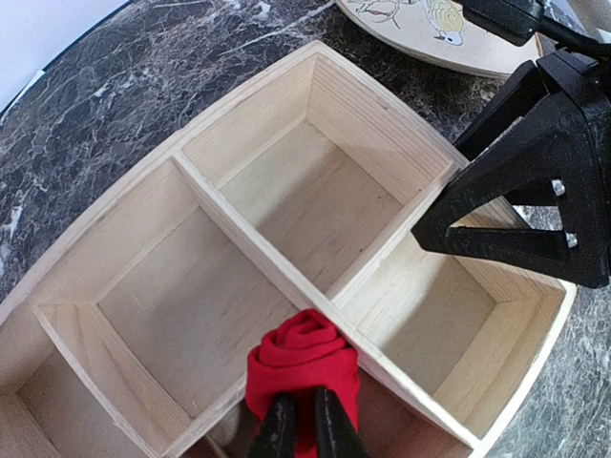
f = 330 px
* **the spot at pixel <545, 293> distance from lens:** 5 inches
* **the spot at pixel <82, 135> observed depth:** 6 inches
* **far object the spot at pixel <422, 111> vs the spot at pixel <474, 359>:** the spot at pixel <422, 111>
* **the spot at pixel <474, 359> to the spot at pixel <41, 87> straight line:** 13 inches
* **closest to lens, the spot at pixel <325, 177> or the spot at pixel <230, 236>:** the spot at pixel <230, 236>
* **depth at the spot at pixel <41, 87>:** 7 inches
